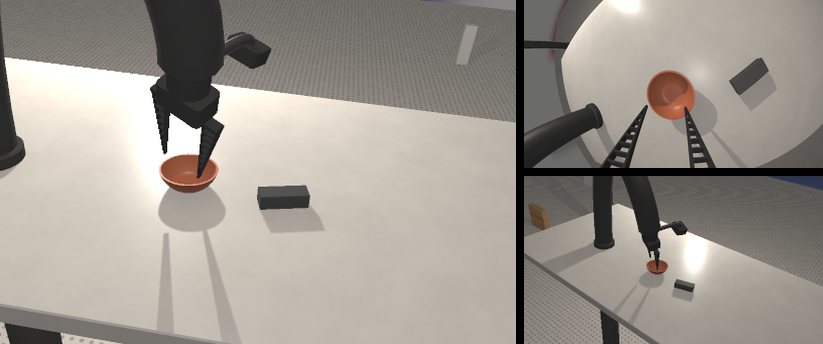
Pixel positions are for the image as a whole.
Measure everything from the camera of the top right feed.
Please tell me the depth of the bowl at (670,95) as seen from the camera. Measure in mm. 202 millimetres.
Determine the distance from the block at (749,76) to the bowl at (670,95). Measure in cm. 14.2 centimetres.
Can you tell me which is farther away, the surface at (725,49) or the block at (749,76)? The surface at (725,49).
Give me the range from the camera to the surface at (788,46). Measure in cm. 12.2 centimetres.
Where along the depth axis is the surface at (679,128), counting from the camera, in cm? 21.1 centimetres.
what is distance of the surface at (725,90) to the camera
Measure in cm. 17.6 centimetres.
